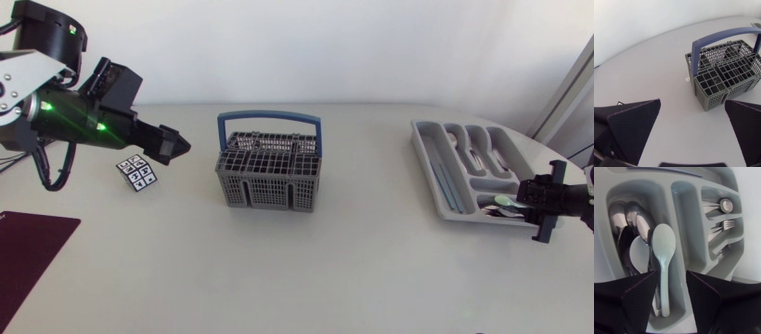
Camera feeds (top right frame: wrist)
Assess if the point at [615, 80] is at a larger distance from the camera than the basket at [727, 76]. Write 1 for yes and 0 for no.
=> 1
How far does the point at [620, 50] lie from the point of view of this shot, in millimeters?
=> The camera is 588 millimeters from the point at [620, 50].
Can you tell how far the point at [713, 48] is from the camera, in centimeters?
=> The point at [713, 48] sits about 29.5 centimeters away.
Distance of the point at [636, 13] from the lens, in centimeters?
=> Estimated at 44.6 centimeters.
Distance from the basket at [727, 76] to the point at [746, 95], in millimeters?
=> Best guess: 149 millimeters.
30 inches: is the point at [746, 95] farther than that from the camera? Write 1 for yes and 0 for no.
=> 0
